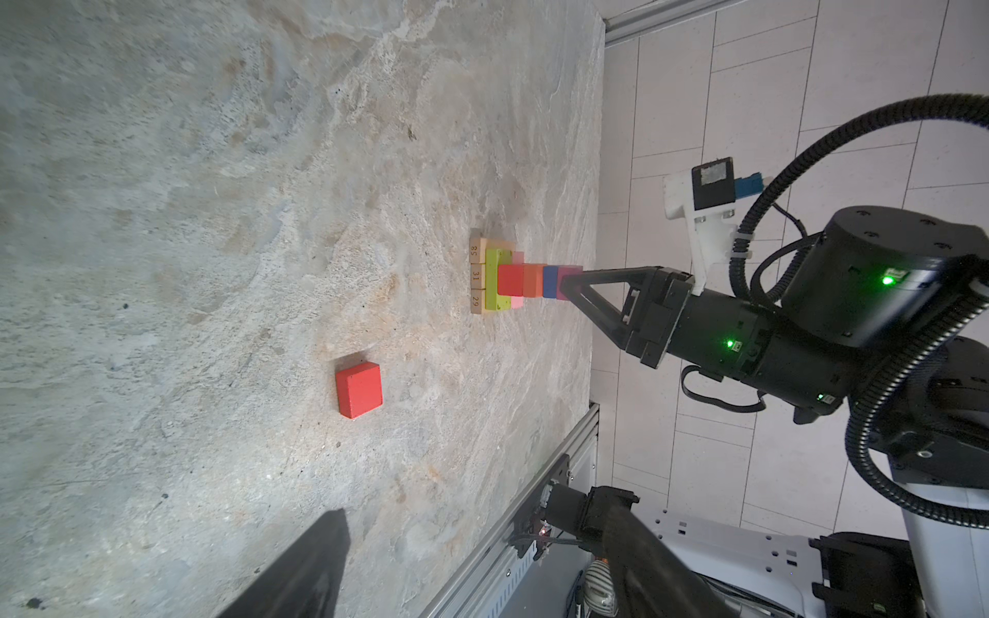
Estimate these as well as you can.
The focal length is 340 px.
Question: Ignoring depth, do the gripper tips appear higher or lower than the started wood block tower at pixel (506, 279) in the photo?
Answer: lower

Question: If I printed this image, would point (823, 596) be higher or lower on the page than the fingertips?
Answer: lower

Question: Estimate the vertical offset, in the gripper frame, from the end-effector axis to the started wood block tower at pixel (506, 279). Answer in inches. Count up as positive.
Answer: -1.2

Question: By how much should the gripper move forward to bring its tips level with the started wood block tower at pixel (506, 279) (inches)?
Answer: 11.0

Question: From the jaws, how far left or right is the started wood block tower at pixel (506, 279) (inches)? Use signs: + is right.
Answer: +1.4

